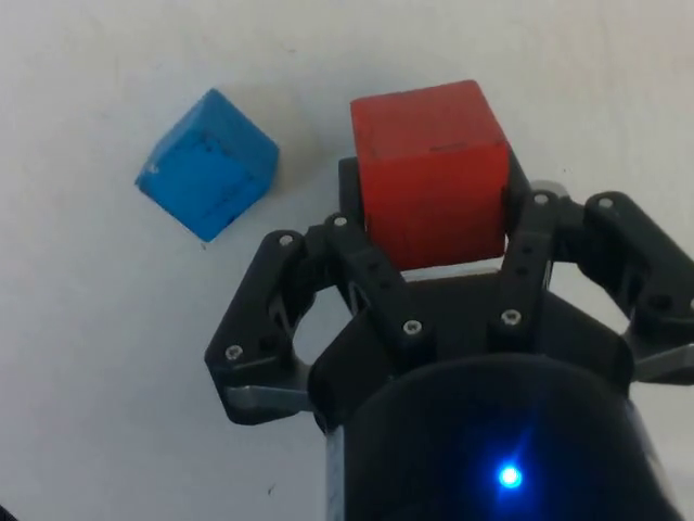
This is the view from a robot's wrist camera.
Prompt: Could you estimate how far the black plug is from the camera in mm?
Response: I can't see the black plug here.

Prompt: What distance separates the spot at <126, 284> from the camera in mm?
Response: approximately 437 mm

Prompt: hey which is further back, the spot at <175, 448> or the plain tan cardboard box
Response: This image doesn't seem to have a plain tan cardboard box in it.

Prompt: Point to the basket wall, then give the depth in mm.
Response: I can't find the basket wall in this picture.

Prompt: Is the spot at <648, 68> out past 600 mm from the camera? Return a boolean.
Response: false

Prompt: Can you tell how far the blue cube is from the camera in mm?
Response: approximately 330 mm

